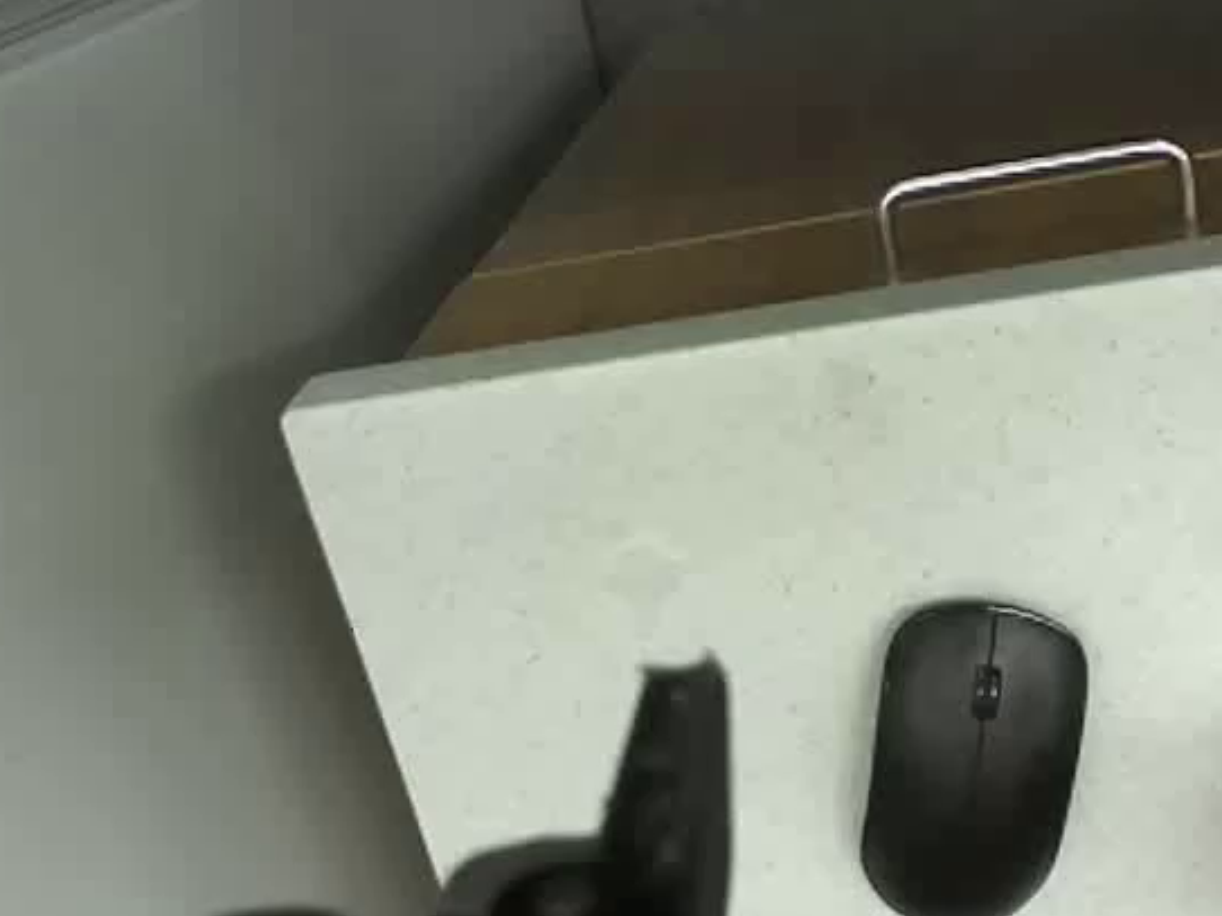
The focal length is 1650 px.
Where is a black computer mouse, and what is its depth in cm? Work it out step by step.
Pixel: (977, 719)
Edges: (873, 751), (1072, 780)
Apparent size = √((1072 - 873)² + (780 - 751)²) = 201 px
Actual size ≈ 6.1 cm
Depth = focal length × actual size / apparent size = 1650 × 6.1 / 201 = 50.1 cm
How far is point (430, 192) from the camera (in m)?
0.87
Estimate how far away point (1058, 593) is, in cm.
49.6
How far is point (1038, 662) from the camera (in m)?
0.49
